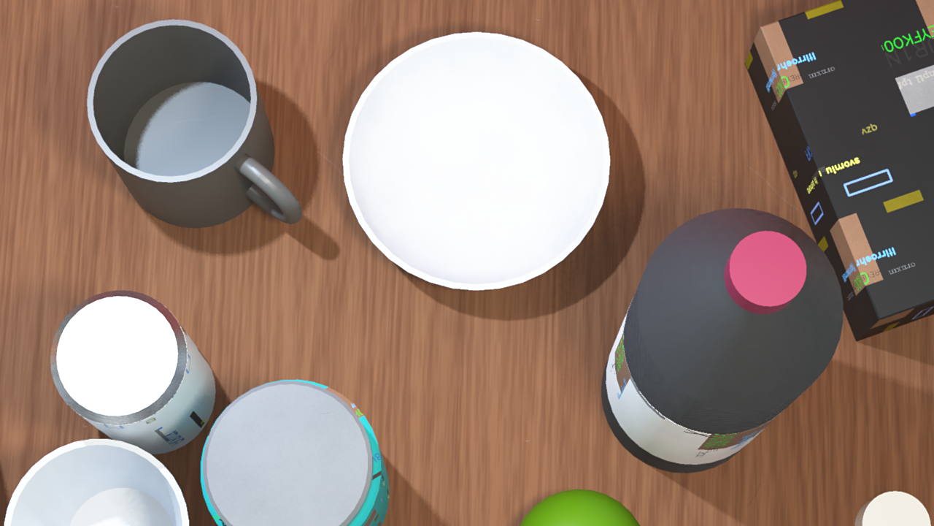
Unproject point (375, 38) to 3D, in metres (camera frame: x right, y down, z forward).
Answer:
(-0.052, -0.126, 1.122)

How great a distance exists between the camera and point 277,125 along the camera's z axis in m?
1.110

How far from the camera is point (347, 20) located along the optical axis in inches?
44.25

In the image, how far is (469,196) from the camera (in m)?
1.097

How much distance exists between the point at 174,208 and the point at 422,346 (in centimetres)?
15.3

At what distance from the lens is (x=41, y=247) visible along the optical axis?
1095mm

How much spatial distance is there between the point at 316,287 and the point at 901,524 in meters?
0.337

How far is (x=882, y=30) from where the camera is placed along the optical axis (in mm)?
1057

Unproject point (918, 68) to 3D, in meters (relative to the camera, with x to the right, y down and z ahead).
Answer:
(0.238, -0.103, 1.052)

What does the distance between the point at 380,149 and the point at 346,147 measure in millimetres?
30

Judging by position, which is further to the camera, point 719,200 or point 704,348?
point 719,200

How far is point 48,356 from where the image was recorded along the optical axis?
1082 mm

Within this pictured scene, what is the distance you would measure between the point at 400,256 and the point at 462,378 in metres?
0.077

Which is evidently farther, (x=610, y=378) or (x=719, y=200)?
(x=719, y=200)

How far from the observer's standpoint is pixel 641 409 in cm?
94.9

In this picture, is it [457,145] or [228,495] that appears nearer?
[228,495]

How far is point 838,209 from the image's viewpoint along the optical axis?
1036 mm
